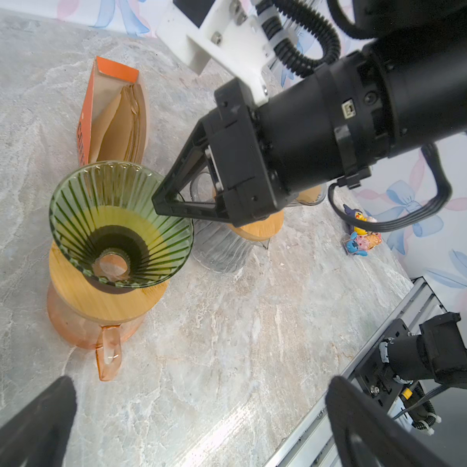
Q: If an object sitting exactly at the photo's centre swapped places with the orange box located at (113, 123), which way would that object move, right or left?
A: left
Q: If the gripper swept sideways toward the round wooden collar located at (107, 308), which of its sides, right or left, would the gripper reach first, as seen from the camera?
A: right
